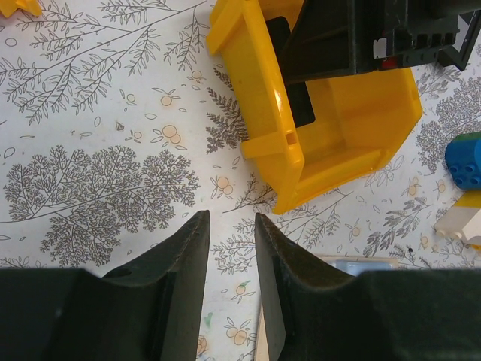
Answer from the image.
lateral move to align with the yellow bin at pixel x=366, y=113	right: 116 mm
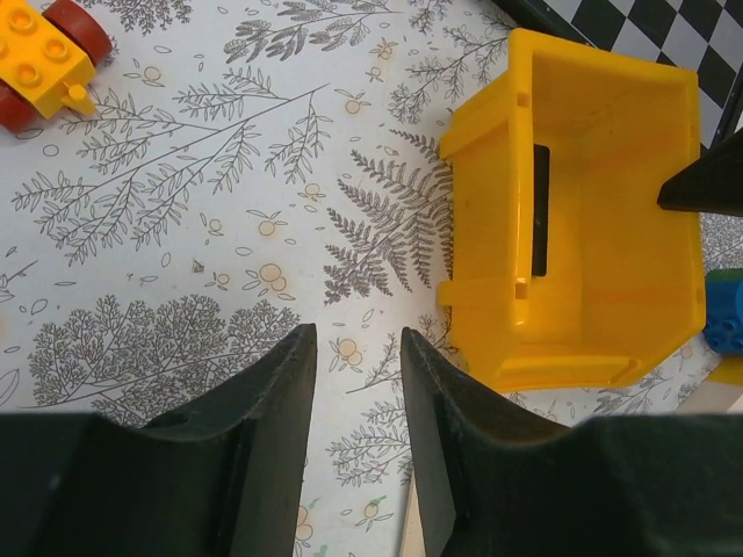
lateral move to align with the yellow bin at pixel x=618, y=301	right: 154 mm
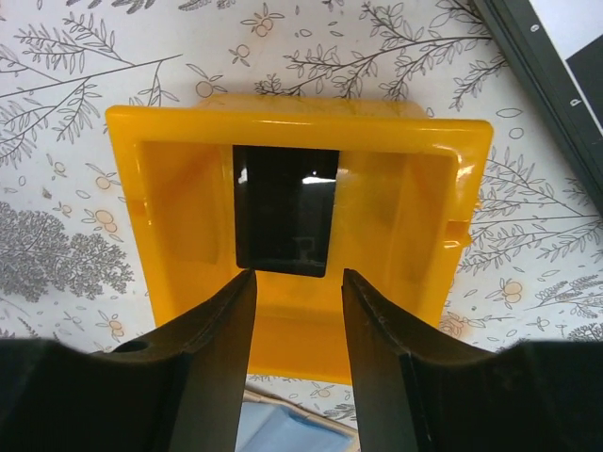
lateral move to align with the yellow bin at pixel x=411, y=169	right: 55 mm
